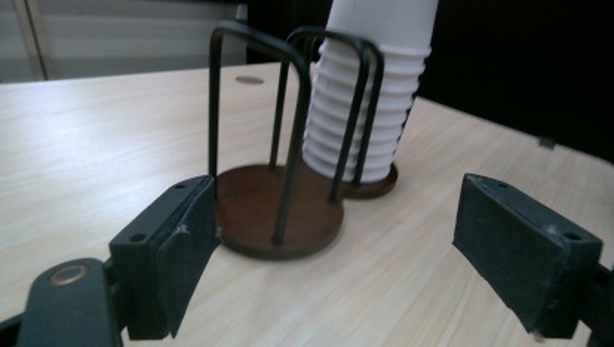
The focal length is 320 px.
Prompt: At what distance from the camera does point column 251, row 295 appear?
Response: From the viewpoint of this photo, point column 251, row 295 is 18.2 centimetres away.

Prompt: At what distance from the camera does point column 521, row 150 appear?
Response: From the viewpoint of this photo, point column 521, row 150 is 45.2 centimetres away.

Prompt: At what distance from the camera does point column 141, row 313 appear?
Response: From the viewpoint of this photo, point column 141, row 313 is 6.6 centimetres away.

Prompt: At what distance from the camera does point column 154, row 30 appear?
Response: From the viewpoint of this photo, point column 154, row 30 is 143.7 centimetres away.

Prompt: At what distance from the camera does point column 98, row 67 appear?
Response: From the viewpoint of this photo, point column 98, row 67 is 133.1 centimetres away.

